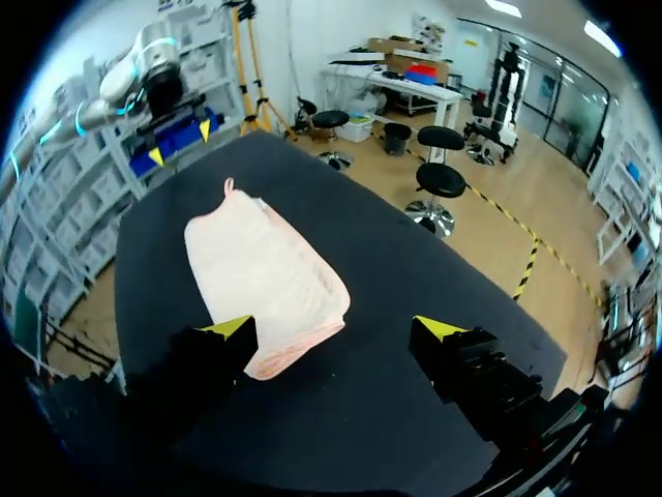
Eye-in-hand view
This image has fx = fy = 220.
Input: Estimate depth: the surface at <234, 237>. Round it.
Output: 0.38 m
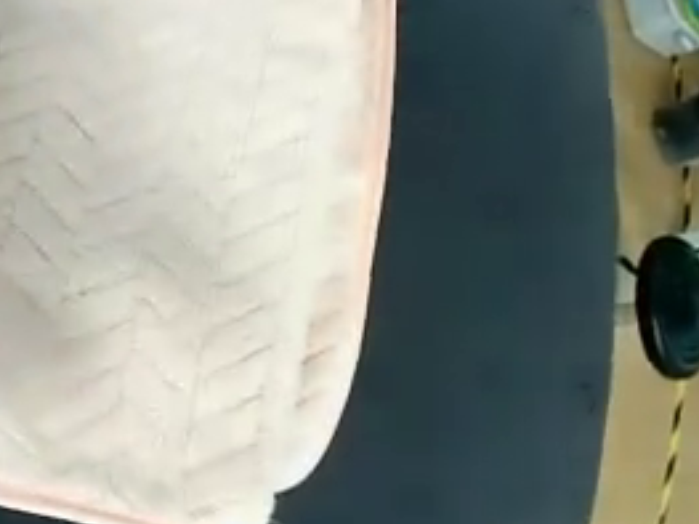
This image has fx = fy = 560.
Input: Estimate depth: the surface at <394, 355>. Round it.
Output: 0.26 m
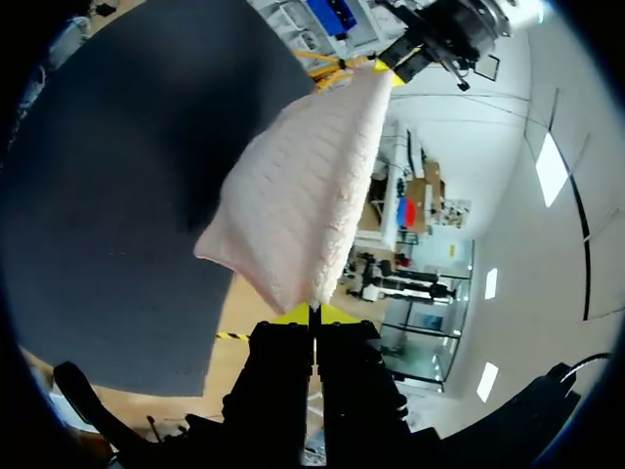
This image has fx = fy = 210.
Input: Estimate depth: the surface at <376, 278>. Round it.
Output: 2.85 m
